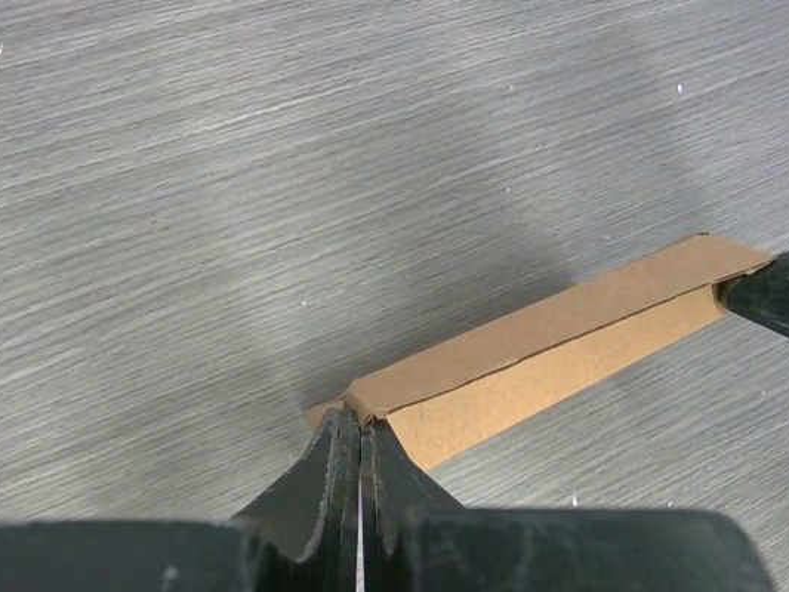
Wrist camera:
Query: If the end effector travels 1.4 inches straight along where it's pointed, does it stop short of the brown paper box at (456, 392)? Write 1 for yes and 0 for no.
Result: 0
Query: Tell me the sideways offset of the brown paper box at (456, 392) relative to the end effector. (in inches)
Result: Roughly 1.1 inches to the right for the brown paper box at (456, 392).
